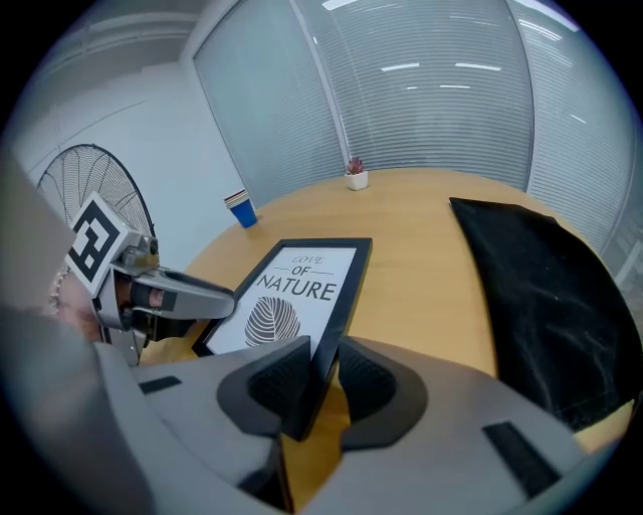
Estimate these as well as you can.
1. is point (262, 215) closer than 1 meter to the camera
Yes.
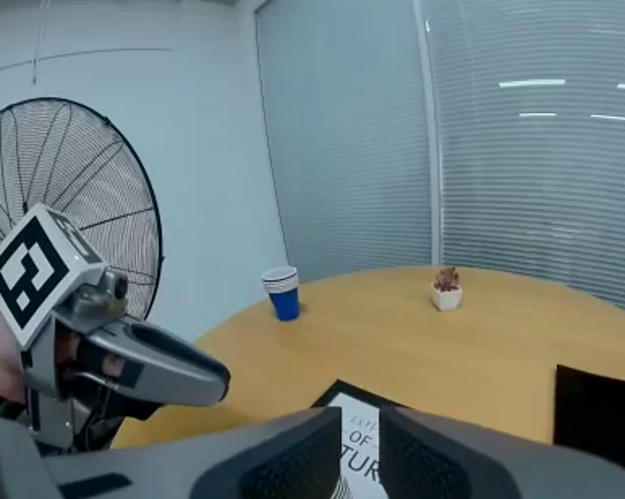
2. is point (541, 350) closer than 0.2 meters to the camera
No.
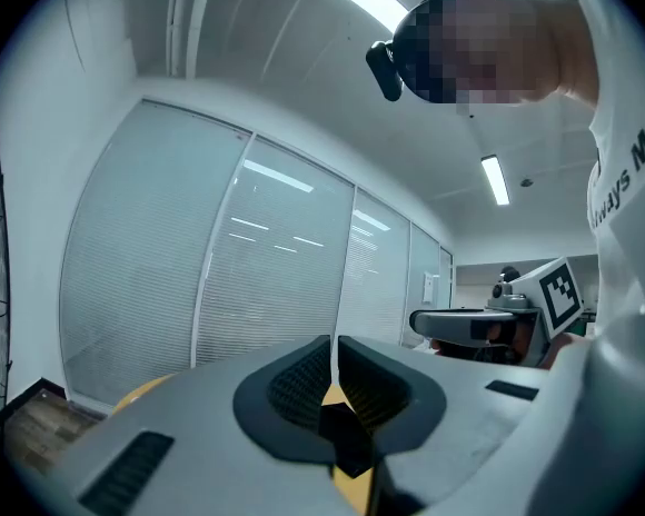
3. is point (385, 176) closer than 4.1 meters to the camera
Yes.
